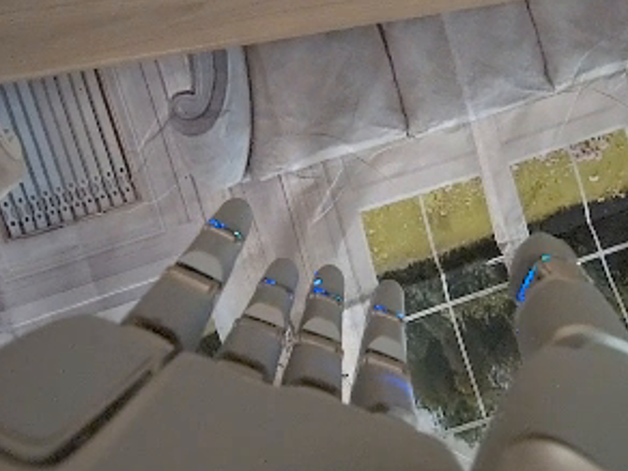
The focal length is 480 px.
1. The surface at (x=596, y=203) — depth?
561 millimeters.
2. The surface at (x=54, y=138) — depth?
526 millimeters.
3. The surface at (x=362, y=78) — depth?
565 millimeters.
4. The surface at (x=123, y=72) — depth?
533 millimeters.
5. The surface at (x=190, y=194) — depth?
540 millimeters.
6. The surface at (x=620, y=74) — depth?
583 millimeters.
